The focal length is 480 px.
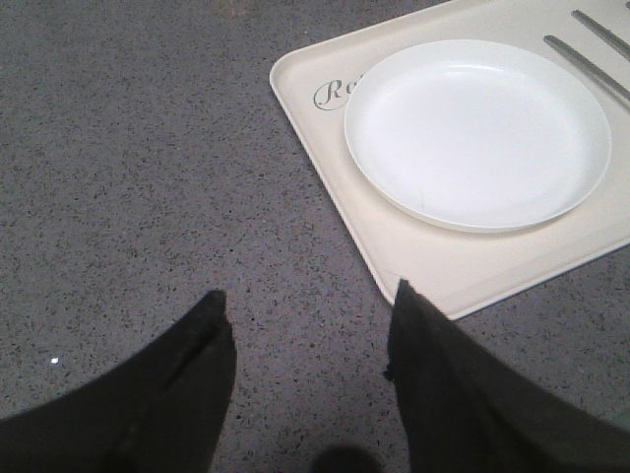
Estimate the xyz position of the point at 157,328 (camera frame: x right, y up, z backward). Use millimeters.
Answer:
(-96, -69, -295)

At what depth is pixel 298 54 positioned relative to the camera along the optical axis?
16.47 inches

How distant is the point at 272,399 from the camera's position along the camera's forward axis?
0.878ft

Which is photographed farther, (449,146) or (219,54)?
(219,54)

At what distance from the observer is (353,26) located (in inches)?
17.84

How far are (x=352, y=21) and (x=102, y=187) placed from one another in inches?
10.65

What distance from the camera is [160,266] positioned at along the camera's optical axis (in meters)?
0.320

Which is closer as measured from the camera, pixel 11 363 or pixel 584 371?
pixel 584 371

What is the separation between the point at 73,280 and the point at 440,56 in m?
0.324

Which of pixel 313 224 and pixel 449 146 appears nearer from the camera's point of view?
pixel 313 224

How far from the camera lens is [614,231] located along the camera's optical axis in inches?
12.27

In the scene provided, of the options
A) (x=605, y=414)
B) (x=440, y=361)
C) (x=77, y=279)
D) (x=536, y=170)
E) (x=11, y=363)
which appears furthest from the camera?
(x=536, y=170)

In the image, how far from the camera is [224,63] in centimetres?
43.5

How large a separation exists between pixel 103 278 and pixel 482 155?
10.82 inches

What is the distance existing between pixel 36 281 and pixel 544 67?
400 millimetres

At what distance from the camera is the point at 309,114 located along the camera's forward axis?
15.34 inches

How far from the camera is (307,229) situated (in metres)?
0.329

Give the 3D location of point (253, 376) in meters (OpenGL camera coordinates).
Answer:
(-0.035, -0.092, -0.275)

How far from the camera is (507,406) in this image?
7.1 centimetres

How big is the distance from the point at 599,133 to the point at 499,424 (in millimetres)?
334

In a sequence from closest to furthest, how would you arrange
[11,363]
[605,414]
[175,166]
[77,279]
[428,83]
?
[605,414] < [11,363] < [77,279] < [175,166] < [428,83]

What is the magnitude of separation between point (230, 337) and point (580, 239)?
0.271 m

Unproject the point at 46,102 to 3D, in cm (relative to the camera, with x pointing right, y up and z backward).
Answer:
(-23.2, 9.6, -41.9)
